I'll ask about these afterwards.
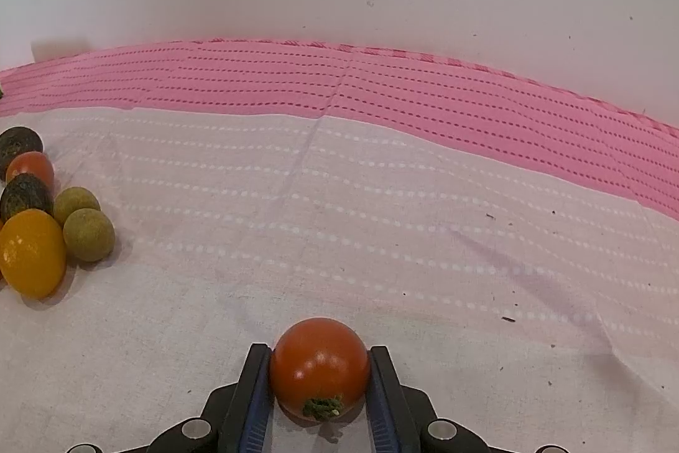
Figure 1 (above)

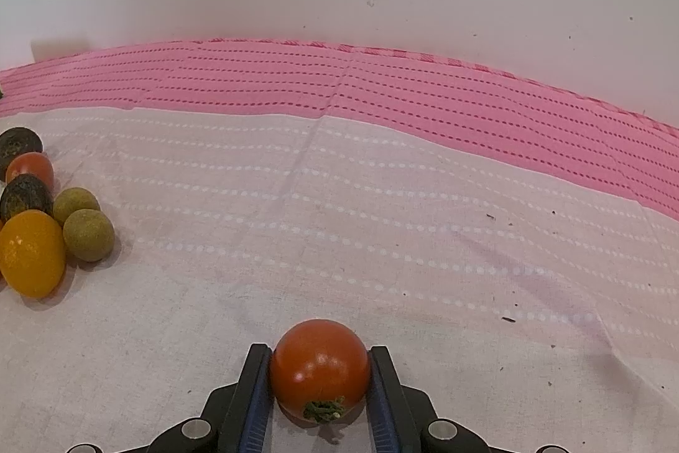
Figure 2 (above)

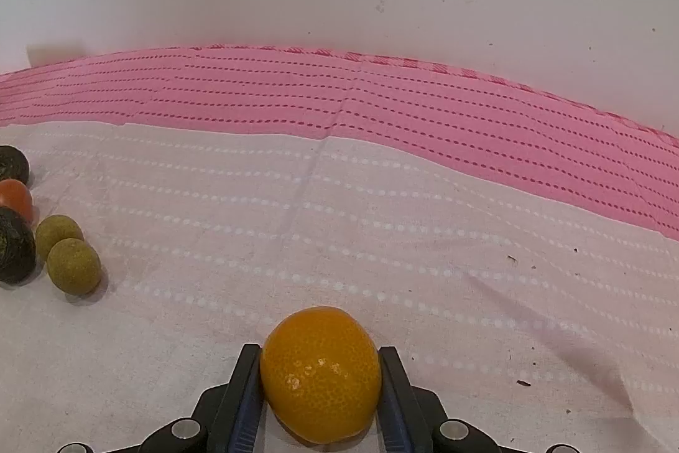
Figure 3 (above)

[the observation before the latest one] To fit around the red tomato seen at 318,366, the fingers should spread three centimetres.
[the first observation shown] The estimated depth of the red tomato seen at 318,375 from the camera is ten centimetres.
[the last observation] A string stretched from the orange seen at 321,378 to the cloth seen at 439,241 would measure nine centimetres.
